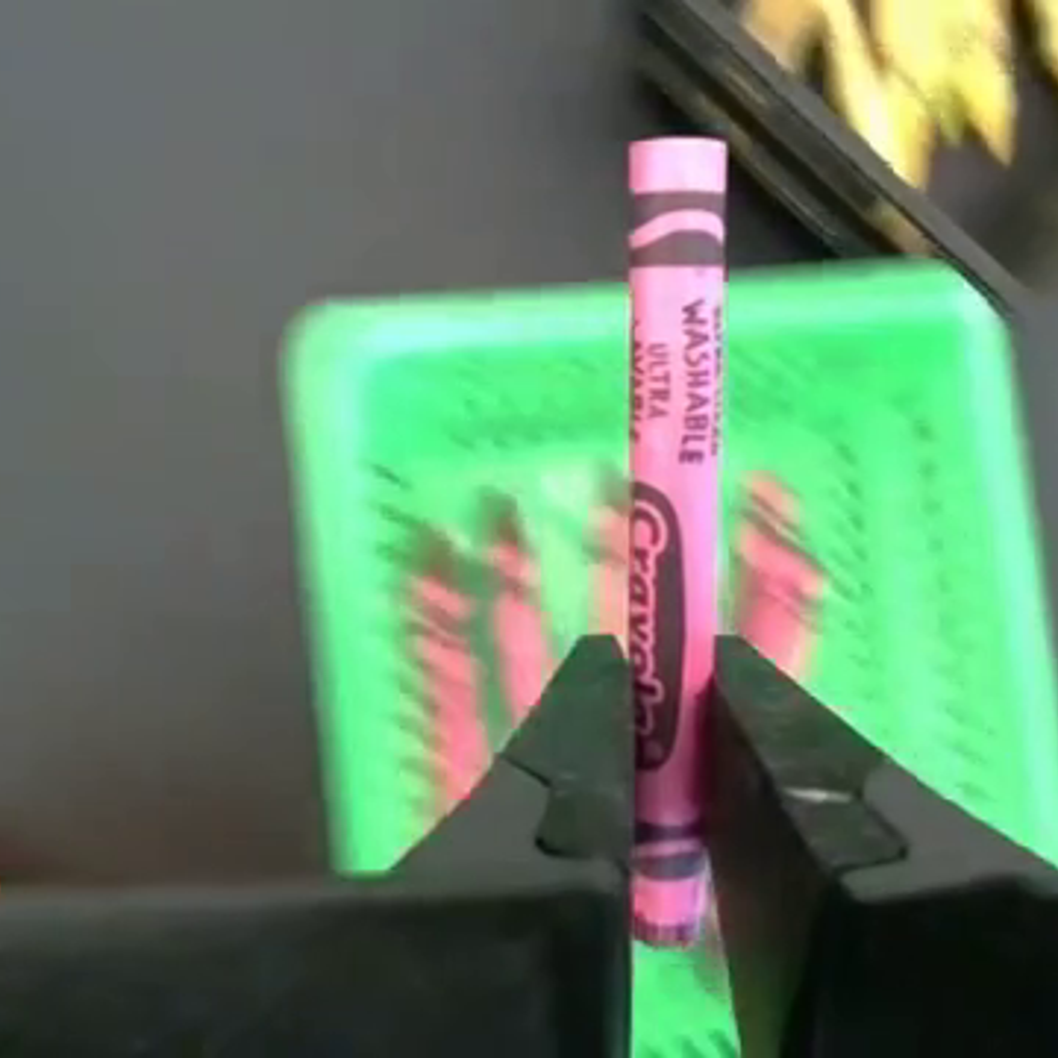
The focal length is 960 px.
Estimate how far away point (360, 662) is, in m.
0.141
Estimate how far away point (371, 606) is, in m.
0.144
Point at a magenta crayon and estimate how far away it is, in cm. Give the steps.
Position in the image: (677, 166)
Opposite edges: (672, 944), (677, 139)
Size in the image = √((677 - 672)² + (944 - 139)²) = 805 px
Real size ≈ 7.9 cm
Distance from the camera = focal length · real size / size in the image = 960 · 7.9 / 805 = 9.4 cm
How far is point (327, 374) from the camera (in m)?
0.145
